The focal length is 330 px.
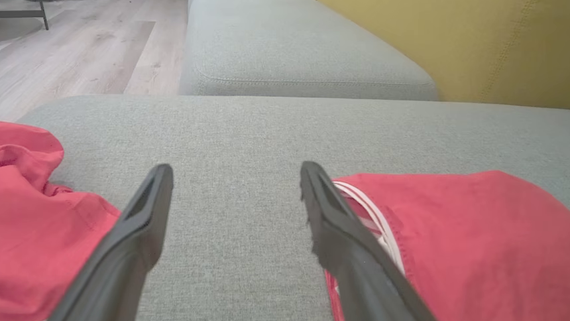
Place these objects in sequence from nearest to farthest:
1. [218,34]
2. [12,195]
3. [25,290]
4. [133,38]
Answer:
[25,290]
[12,195]
[218,34]
[133,38]

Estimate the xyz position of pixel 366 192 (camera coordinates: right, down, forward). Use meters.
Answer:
(0.064, 0.025, 0.271)

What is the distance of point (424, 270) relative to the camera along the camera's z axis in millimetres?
222

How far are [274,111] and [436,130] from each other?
20.6 centimetres

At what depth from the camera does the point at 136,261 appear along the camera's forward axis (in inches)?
2.82

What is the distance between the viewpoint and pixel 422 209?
0.849ft

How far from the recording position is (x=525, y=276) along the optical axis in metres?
0.224

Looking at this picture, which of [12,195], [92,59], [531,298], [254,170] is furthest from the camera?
[92,59]

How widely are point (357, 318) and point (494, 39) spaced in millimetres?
788

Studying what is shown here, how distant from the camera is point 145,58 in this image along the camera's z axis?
5.062 ft

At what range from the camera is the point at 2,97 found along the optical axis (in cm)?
106.4

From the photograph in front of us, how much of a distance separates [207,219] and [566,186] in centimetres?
36.9

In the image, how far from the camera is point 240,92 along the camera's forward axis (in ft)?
2.088

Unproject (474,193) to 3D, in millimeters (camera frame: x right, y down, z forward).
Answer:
(141, 25, 266)

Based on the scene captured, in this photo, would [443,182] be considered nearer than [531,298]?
No

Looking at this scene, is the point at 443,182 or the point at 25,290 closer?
the point at 25,290

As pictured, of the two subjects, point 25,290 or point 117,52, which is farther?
point 117,52

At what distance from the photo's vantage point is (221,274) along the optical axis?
0.228 metres

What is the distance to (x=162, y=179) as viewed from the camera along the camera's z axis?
0.299 ft

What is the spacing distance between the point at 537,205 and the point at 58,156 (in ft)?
1.265

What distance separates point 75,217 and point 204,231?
3.80 inches

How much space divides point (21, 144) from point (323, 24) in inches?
33.88

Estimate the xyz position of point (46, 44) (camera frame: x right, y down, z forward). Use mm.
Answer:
(-1310, -639, 1558)
